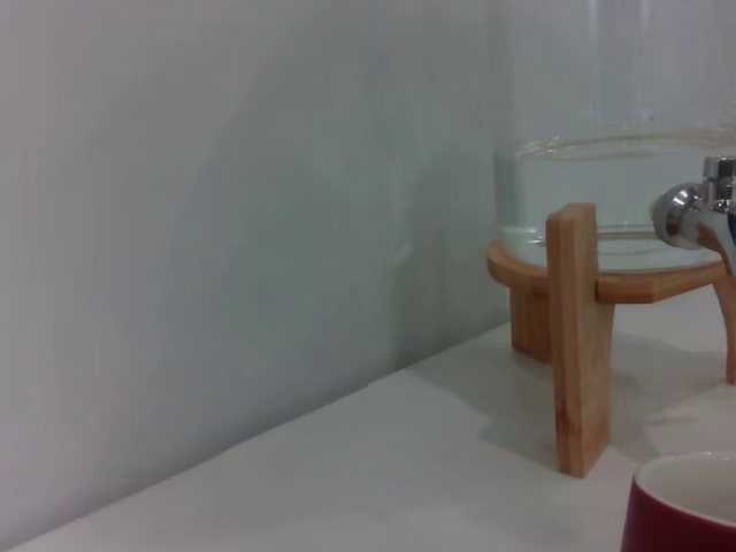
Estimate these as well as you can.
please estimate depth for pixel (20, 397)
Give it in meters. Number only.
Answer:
0.37
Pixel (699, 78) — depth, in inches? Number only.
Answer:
21
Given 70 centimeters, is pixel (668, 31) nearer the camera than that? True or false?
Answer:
True.
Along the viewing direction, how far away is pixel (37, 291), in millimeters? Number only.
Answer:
363
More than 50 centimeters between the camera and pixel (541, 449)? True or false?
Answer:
False.
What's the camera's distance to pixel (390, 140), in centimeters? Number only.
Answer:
49
